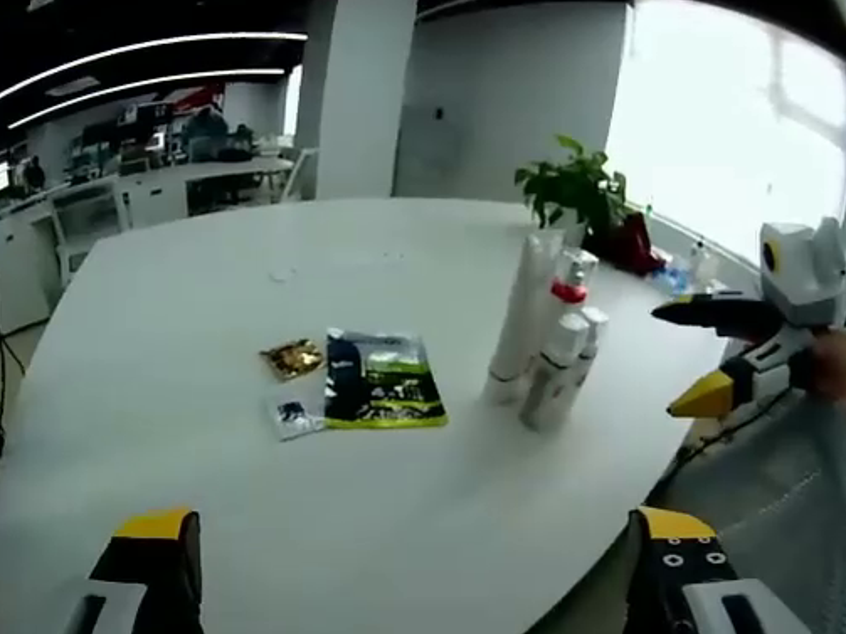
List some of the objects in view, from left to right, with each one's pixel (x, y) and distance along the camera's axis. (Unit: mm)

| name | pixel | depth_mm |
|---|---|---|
| white cabinet | [153, 199] | 1605 |
| gold foil packet | [290, 360] | 388 |
| small white packet | [295, 411] | 327 |
| white bottle | [522, 333] | 326 |
| white bottle | [544, 409] | 329 |
| green potted plant | [581, 185] | 860 |
| white bottle | [597, 320] | 298 |
| clear plastic bottle | [697, 253] | 1103 |

